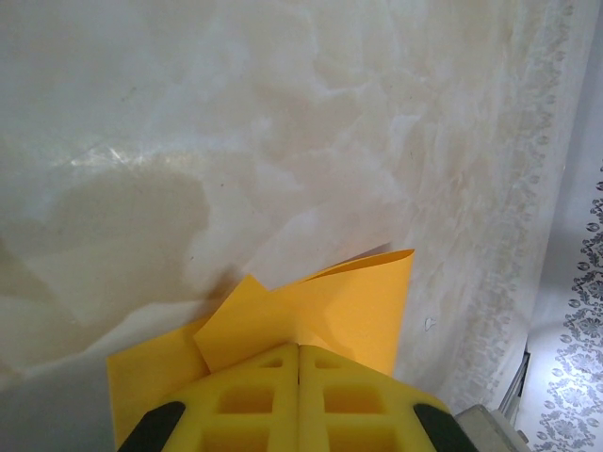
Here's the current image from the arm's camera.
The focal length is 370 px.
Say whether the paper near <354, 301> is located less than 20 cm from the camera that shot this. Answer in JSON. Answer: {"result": true}
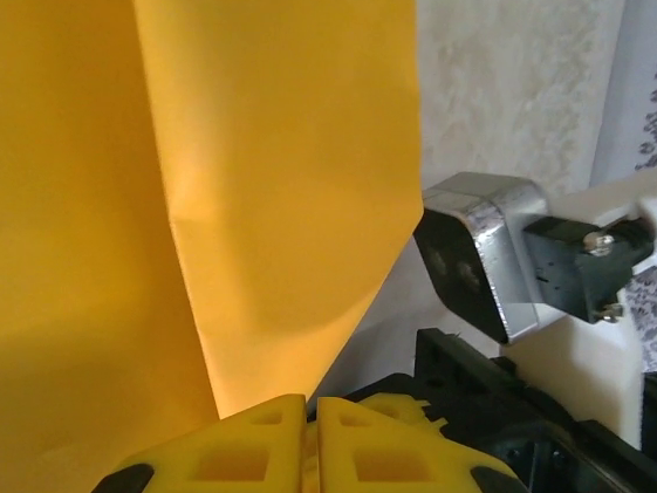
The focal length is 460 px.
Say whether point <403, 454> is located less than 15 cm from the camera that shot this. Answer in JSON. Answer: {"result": true}
